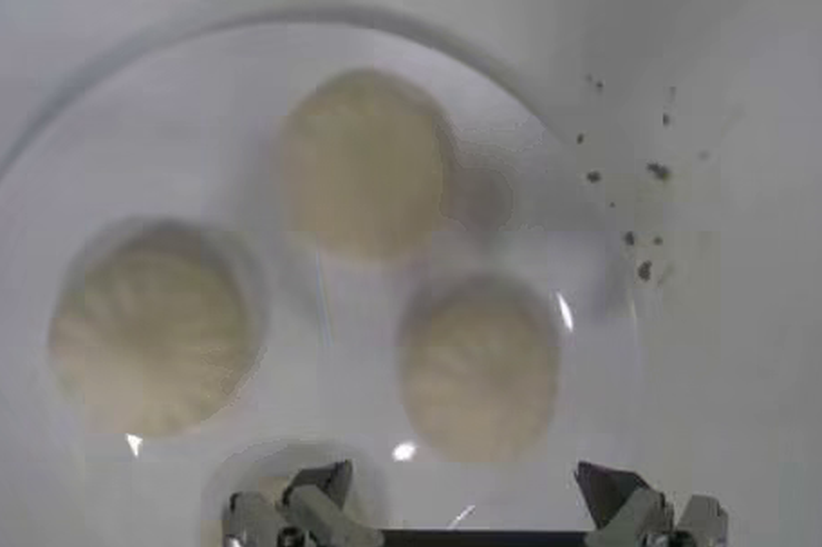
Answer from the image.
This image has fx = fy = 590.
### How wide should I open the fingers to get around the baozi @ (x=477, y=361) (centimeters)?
8.7 centimeters.

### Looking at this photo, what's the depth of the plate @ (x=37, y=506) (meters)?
0.269 meters.

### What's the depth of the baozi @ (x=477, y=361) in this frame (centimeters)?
31.3 centimeters.

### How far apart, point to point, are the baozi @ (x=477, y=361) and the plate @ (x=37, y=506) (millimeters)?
219 millimeters.

